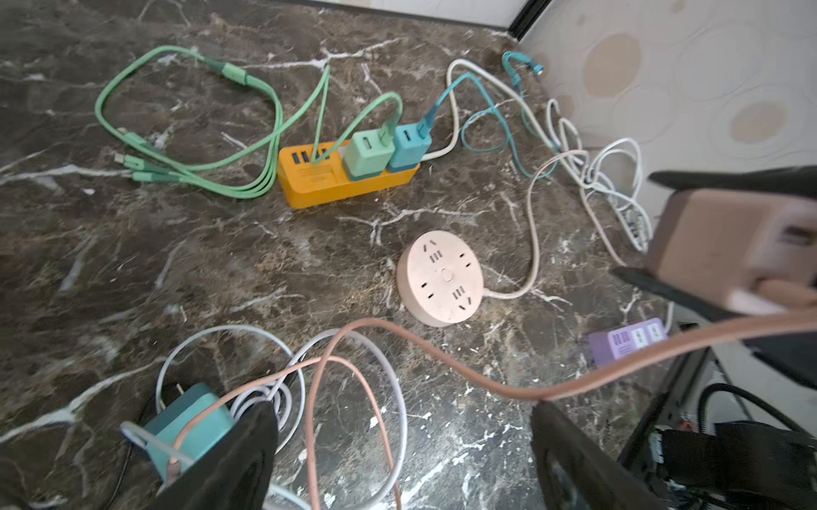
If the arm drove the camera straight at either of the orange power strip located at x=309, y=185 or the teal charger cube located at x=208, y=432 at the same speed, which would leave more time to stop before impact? the orange power strip
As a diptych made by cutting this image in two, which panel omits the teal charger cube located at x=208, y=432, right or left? right
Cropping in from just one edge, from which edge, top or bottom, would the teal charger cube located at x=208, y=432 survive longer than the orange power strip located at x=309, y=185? top
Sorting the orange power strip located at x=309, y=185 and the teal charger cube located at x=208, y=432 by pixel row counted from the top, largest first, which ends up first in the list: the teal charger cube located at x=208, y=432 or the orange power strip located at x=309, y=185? the teal charger cube
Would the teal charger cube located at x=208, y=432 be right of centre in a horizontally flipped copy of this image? yes
